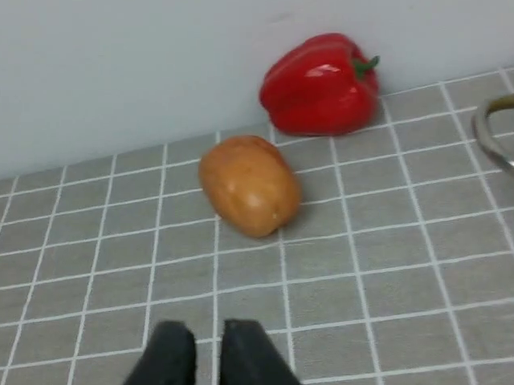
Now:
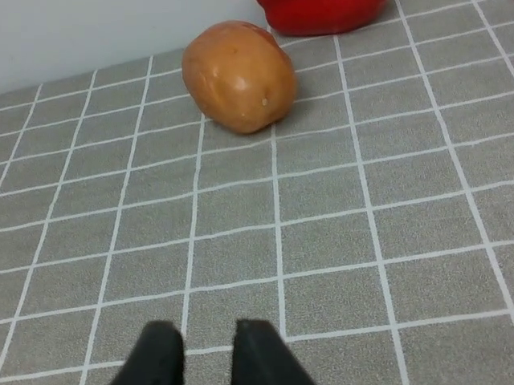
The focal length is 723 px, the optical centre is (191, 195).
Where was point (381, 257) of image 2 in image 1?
[379, 368]
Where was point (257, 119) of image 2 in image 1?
[267, 228]
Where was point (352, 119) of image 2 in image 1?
[350, 228]
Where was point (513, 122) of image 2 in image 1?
[488, 242]
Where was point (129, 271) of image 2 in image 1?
hidden
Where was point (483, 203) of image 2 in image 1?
[463, 322]
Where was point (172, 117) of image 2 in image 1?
[188, 212]
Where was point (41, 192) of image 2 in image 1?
[75, 282]
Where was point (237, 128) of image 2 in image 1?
[249, 233]
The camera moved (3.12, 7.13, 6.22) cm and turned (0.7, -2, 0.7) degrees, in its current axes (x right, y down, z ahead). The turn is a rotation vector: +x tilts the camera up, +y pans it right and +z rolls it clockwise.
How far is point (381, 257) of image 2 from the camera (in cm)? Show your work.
Match in image 1: (379, 368)
Lens distortion: small
With the camera's turn undone = (379, 368) rotated by (-0.7, 2, -0.7) degrees = (409, 377)
Disparity in y = 377 - 257 = 120 px
Pixels from centre = 377 - 195 = 182 px
Depth = (focal length × move down - pixels from centre × move ahead) / disparity = (723 × 7.13 - 182 × 6.22) / 120 = (5154.99 - 1132.04) / 120 = 4022.95 / 120 = 33.5 cm
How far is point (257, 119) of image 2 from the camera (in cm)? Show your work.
Match in image 1: (267, 228)
Lens distortion: small
With the camera's turn undone = (267, 228) rotated by (-0.7, 2, -0.7) degrees = (293, 236)
Disparity in y = 236 - 119 = 117 px
Pixels from centre = 236 - 195 = 41 px
Depth = (focal length × move down - pixels from centre × move ahead) / disparity = (723 × 7.13 - 41 × 6.22) / 117 = (5154.99 - 255.02) / 117 = 4899.97 / 117 = 41.9 cm
